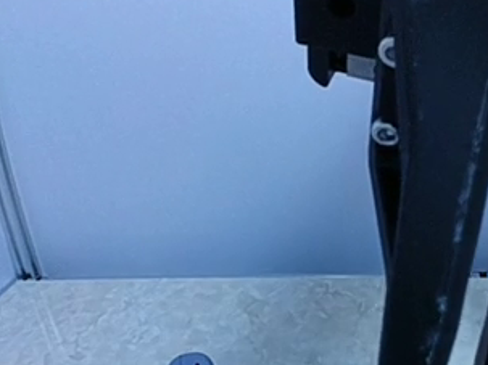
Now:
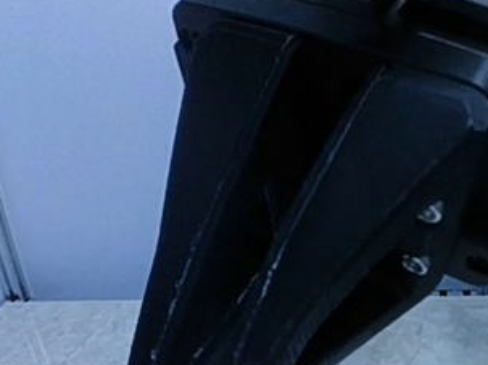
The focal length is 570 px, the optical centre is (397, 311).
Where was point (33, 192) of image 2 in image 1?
[45, 171]
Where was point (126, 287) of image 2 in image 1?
[139, 266]
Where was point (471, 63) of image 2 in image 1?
moved
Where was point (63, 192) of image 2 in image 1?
[76, 170]
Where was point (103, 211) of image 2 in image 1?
[117, 190]
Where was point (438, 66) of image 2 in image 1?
moved
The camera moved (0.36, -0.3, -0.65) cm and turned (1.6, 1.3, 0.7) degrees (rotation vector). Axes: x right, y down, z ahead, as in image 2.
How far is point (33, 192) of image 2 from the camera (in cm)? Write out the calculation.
Match in image 1: (45, 171)
Lens distortion: too large to triangulate
Depth by eye ≈ 71.4 cm
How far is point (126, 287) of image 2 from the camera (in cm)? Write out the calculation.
Match in image 1: (139, 266)
Lens distortion: too large to triangulate
Depth by eye ≈ 78.7 cm
